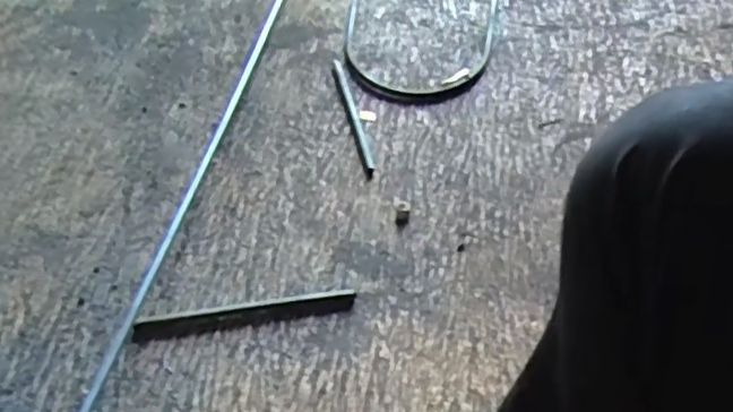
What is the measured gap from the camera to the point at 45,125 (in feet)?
3.385

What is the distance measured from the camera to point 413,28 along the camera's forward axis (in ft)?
3.852

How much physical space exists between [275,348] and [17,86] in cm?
64.9

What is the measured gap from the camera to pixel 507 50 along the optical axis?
3.697ft

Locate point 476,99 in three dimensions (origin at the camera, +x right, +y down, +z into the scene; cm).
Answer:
(16.4, -15.9, 104.2)

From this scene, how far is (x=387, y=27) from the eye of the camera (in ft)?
3.834

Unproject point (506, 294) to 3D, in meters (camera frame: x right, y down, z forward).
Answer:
(0.162, 0.103, 0.813)

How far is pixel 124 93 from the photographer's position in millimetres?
1071

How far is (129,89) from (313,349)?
0.544 metres

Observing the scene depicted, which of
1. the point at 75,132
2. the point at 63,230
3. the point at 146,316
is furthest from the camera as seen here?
the point at 75,132

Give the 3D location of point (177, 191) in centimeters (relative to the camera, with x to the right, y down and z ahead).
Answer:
(-25.1, -1.9, 93.2)

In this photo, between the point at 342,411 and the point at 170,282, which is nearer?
the point at 342,411

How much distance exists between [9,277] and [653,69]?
951 millimetres

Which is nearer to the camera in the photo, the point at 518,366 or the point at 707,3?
the point at 518,366

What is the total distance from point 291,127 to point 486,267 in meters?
0.360

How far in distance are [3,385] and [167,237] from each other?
9.44 inches

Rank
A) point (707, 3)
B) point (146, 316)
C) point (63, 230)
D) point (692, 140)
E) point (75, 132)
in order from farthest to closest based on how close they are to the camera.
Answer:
point (707, 3) > point (75, 132) > point (63, 230) > point (146, 316) > point (692, 140)

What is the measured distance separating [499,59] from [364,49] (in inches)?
8.45

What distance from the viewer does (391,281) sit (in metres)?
0.833

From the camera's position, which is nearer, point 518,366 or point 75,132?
point 518,366

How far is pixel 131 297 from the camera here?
81.9 cm

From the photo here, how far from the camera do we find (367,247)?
86.5cm

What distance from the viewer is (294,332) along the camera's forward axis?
30.92 inches
